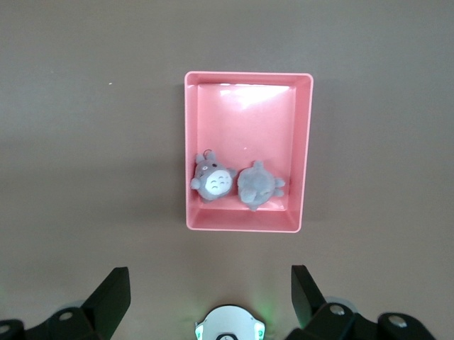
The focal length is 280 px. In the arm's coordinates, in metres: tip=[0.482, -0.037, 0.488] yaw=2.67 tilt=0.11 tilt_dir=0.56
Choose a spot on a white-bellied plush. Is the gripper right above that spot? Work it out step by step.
White-bellied plush: at (215, 178)
Going straight down, the gripper lands at: (233, 152)
Error right in the image ≈ -0.037 m
Error up in the image ≈ -0.046 m
Image right, in the arm's axes = (cos(yaw), sin(yaw)) = (cos(2.67), sin(2.67)) = (-0.891, 0.454)
Image up, in the arm's axes = (-sin(yaw), cos(yaw)) = (-0.454, -0.891)
Move = error right * image right + error up * image up = -0.037 * (-0.891, 0.454) + (-0.046) * (-0.454, -0.891) = (0.054, 0.024) m
Goal = tip + move = (0.482, -0.037) + (0.054, 0.024) = (0.536, -0.013) m
Length of the move = sqrt(0.054^2 + 0.024^2) = 0.059 m
Lined up (within 0.02 m)? 0.059 >= 0.02, so no
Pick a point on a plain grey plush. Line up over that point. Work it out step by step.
Plain grey plush: at (258, 185)
Going straight down, the gripper lands at: (233, 152)
Error right in the image ≈ 0.055 m
Error up in the image ≈ -0.062 m
Image right, in the arm's axes = (cos(yaw), sin(yaw)) = (cos(2.67), sin(2.67)) = (-0.891, 0.454)
Image up, in the arm's axes = (-sin(yaw), cos(yaw)) = (-0.454, -0.891)
Move = error right * image right + error up * image up = 0.055 * (-0.891, 0.454) + (-0.062) * (-0.454, -0.891) = (-0.021, 0.080) m
Goal = tip + move = (0.482, -0.037) + (-0.021, 0.080) = (0.461, 0.043) m
Length of the move = sqrt((-0.021)^2 + 0.080^2) = 0.083 m
Lined up before moving (within 0.02 m)? 0.083 >= 0.02, so no
